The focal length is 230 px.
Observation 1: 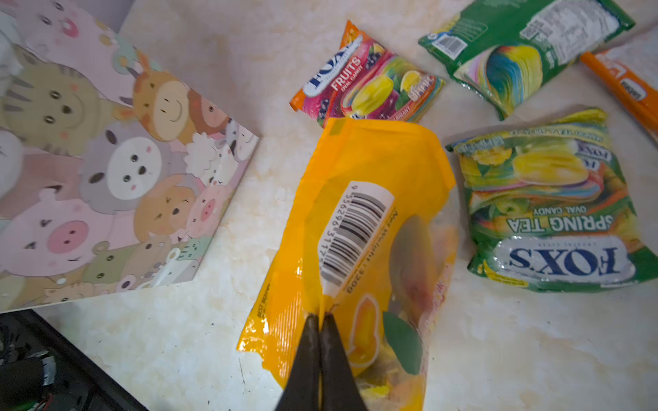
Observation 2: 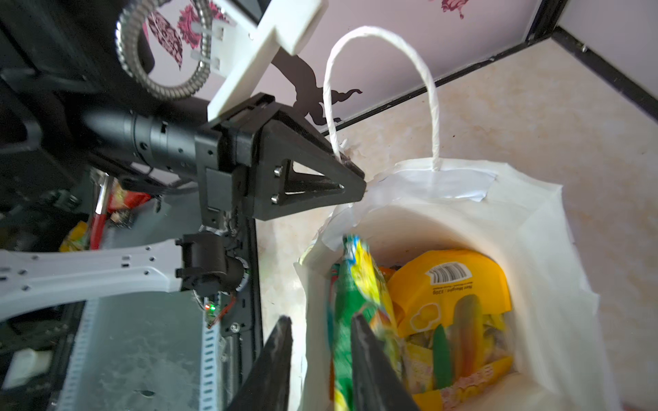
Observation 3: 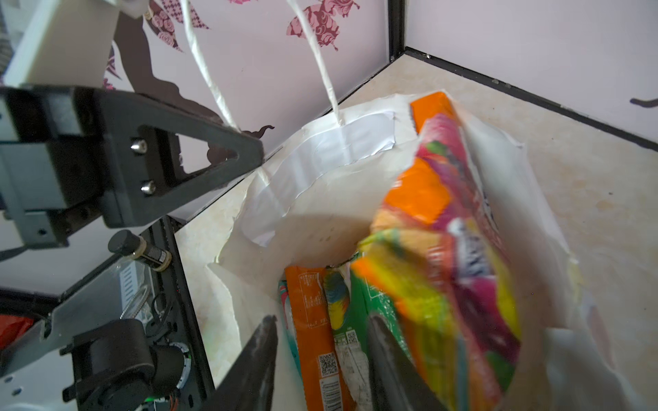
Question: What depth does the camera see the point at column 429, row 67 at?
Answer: About 56.0 cm.

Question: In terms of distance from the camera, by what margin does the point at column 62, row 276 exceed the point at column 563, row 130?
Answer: About 12.4 cm.

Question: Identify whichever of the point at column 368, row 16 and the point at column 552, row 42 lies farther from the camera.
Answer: The point at column 368, row 16.

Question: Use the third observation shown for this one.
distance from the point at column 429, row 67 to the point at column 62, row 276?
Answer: About 96.0 cm.

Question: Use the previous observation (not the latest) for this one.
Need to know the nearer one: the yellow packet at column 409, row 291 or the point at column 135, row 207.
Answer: The yellow packet at column 409, row 291.

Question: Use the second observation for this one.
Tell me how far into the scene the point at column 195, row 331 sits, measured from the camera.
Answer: About 46.4 cm.

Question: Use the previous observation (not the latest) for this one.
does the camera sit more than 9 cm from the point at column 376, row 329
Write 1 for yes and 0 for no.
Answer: 1

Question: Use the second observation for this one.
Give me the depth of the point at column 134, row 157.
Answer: About 16.4 cm.

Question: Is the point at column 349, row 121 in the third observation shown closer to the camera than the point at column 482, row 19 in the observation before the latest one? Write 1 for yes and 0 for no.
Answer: 1

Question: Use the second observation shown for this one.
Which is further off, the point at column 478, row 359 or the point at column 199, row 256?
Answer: The point at column 199, row 256.

